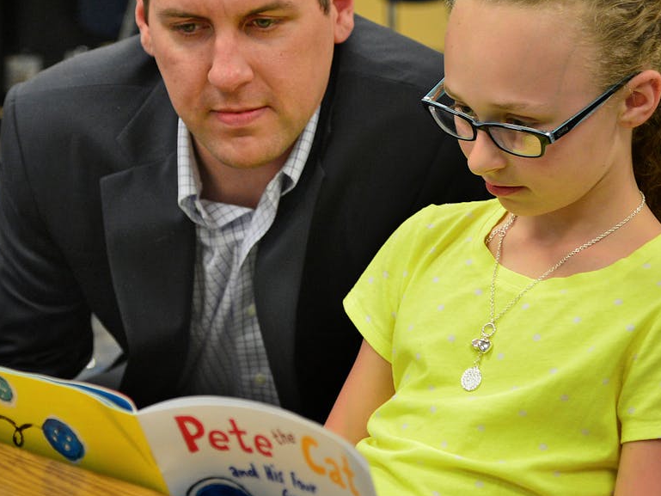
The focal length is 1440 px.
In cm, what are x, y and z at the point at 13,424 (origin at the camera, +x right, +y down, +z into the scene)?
(-25, 14, 115)

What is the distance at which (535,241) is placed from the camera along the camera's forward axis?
126 cm

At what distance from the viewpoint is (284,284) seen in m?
1.56

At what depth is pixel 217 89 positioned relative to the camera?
1396mm

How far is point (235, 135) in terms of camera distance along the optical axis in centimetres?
143

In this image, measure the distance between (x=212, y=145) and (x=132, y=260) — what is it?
0.71 ft

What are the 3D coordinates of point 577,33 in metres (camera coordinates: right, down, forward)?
(0.19, -0.17, 1.13)

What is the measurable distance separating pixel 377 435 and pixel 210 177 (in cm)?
49

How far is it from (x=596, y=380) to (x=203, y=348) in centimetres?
64

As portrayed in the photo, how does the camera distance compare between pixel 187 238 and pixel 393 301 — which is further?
pixel 187 238

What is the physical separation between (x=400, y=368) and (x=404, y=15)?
208 inches

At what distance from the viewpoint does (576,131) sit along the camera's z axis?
3.72 ft

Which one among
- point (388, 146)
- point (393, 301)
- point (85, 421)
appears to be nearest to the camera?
point (85, 421)

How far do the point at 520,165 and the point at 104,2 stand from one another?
7.55 ft

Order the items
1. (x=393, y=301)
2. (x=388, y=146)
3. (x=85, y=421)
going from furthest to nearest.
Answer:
1. (x=388, y=146)
2. (x=393, y=301)
3. (x=85, y=421)

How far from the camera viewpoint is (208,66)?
4.58 ft

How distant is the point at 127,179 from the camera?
160 centimetres

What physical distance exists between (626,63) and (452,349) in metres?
0.28

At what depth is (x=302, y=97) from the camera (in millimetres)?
1453

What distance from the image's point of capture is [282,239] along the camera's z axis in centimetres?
156

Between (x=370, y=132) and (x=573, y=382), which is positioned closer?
(x=573, y=382)

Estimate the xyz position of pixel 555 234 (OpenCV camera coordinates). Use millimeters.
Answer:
(194, -12, 1240)

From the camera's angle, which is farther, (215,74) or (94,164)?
(94,164)
